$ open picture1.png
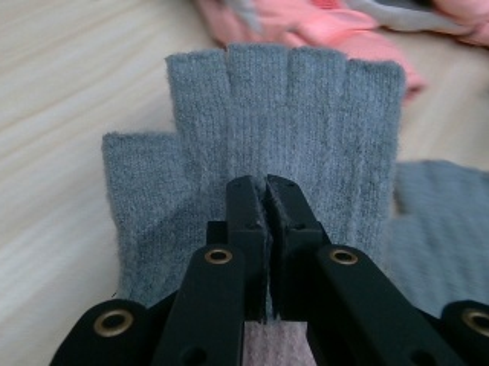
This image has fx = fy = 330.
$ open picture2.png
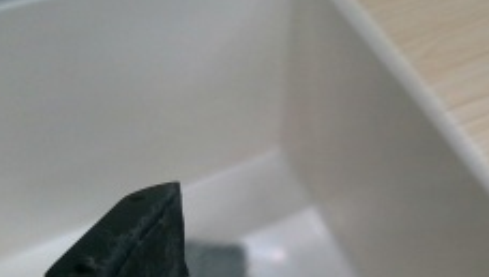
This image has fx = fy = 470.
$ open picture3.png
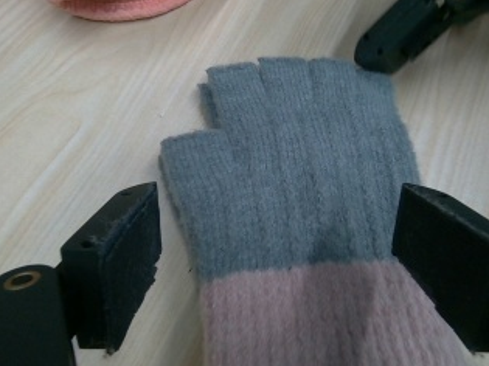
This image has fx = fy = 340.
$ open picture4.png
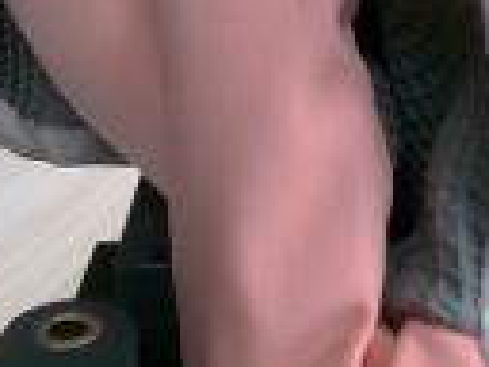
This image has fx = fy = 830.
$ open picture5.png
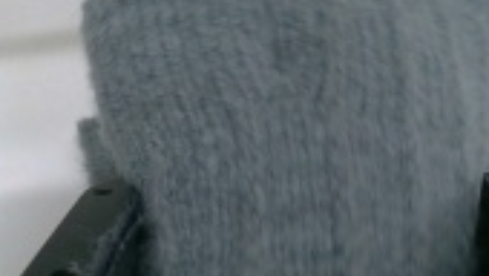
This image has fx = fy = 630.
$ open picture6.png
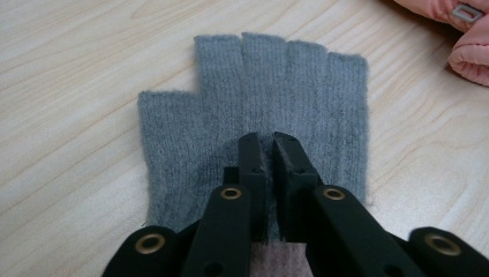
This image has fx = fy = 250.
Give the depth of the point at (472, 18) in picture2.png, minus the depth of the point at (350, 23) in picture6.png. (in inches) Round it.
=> 9
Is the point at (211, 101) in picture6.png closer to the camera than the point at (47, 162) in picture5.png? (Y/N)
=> Y
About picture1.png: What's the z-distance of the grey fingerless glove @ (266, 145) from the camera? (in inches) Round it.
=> 5
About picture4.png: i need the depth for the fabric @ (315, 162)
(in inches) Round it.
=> 3
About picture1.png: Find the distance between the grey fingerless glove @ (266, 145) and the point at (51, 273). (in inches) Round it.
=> 4
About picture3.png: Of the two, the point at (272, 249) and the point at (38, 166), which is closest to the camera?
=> point at (272, 249)
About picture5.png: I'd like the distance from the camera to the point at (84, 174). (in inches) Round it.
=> 6
